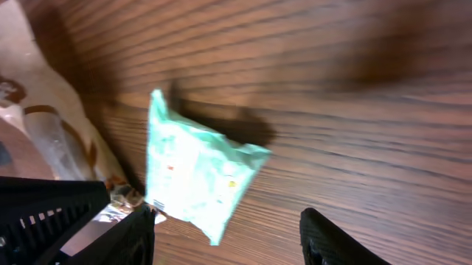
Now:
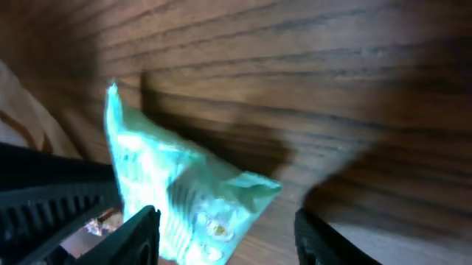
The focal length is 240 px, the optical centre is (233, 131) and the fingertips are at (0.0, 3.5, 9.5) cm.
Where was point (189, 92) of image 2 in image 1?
[206, 100]
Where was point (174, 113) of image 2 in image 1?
[196, 113]
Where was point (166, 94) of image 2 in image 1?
[190, 101]
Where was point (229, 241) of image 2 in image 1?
[237, 192]
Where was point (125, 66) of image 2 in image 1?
[159, 83]
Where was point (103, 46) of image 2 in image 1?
[144, 69]
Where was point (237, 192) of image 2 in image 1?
[242, 156]
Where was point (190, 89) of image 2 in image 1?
[207, 98]
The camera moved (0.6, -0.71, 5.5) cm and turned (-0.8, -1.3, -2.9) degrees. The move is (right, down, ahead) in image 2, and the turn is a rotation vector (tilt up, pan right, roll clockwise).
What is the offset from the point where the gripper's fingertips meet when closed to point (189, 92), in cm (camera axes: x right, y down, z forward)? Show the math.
Match in image 1: (206, 100)
Lens distortion: small
Without the rotation = (206, 100) rotated by (0.8, 1.3, 2.9) degrees = (213, 95)
Shift in x = 213 − 189 = 24 px
Pixels from centre = 213 − 233 = -20 px
Depth = (focal length × move right − pixels from centre × move ahead) ÷ shift = (240 × 0.6 − (-20) × 5.5) ÷ 24 = (144 − (-110)) ÷ 24 = 254 ÷ 24 = 10.6 cm
Right of the camera = (x − centre x) × depth ÷ focal length = (189 − 233) × 10.6 ÷ 240 = -1.9 cm
Down from the camera = (y − centre y) × depth ÷ focal length = (92 − 131) × 10.6 ÷ 240 = -1.7 cm
From the fingertips = (right, down, depth) − fingertips = (-1.9, -1.7, 10.6) − (0.0, 3.5, 9.5) = (-1.9, -5.2, 1.1) cm
Is that point where the fingertips would close? no
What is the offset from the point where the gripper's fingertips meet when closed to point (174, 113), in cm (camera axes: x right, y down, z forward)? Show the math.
Match in image 1: (196, 113)
Lens distortion: small
Without the rotation = (196, 113) rotated by (0.8, 1.3, 2.9) degrees = (203, 108)
Shift in x = 203 − 174 = 29 px
Pixels from centre = 203 − 233 = -30 px
Depth = (focal length × move right − pixels from centre × move ahead) ÷ shift = (240 × 0.6 − (-30) × 5.5) ÷ 29 = (144 − (-165)) ÷ 29 = 309 ÷ 29 = 10.7 cm
Right of the camera = (x − centre x) × depth ÷ focal length = (174 − 233) × 10.7 ÷ 240 = -2.6 cm
Down from the camera = (y − centre y) × depth ÷ focal length = (113 − 131) × 10.7 ÷ 240 = -0.8 cm
From the fingertips = (right, down, depth) − fingertips = (-2.6, -0.8, 10.7) − (0.0, 3.5, 9.5) = (-2.6, -4.3, 1.2) cm
Is that point where the fingertips would close? no
